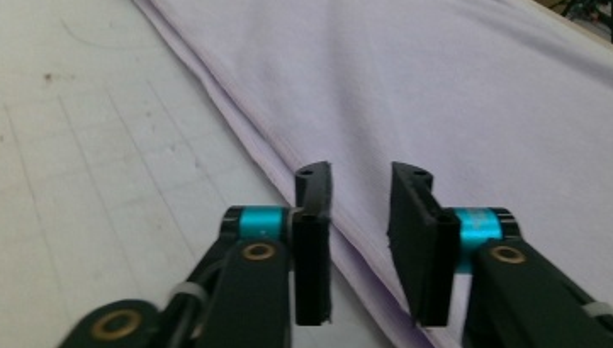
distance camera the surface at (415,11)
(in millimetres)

307 millimetres

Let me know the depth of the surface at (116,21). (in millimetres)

227 millimetres

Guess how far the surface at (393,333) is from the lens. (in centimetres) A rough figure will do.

12 centimetres

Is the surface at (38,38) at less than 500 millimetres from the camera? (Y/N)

Y

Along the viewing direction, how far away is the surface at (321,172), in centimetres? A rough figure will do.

10 centimetres

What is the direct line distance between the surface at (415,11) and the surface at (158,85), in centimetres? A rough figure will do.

22 centimetres

